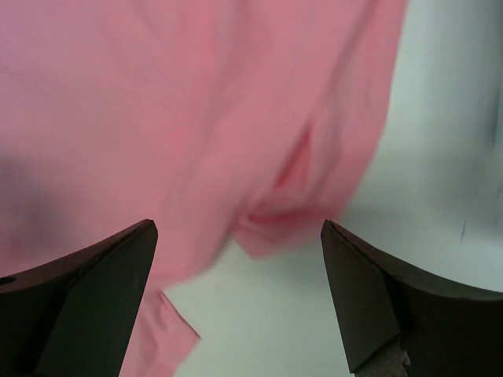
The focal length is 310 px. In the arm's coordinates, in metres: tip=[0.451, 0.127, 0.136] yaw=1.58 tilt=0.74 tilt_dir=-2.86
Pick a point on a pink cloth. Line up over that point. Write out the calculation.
Pink cloth: at (218, 119)
Where the gripper would land: (278, 187)
Error right in the image ≈ -0.053 m
Error up in the image ≈ 0.057 m
Image right, in the arm's axes = (cos(yaw), sin(yaw)) = (cos(1.58), sin(1.58)) = (-0.009, 1.000)
Image up, in the arm's axes = (-sin(yaw), cos(yaw)) = (-1.000, -0.009)
Move = error right × image right + error up × image up = -0.053 × (-0.009, 1.000) + 0.057 × (-1.000, -0.009) = (-0.057, -0.054) m
Goal = tip + move = (0.451, 0.127) + (-0.057, -0.054) = (0.394, 0.073) m
Distance to move = √((-0.057)² + (-0.054)²) = 0.079 m
Lined up already (within 0.02 m)? 0.079 ≥ 0.02, so no
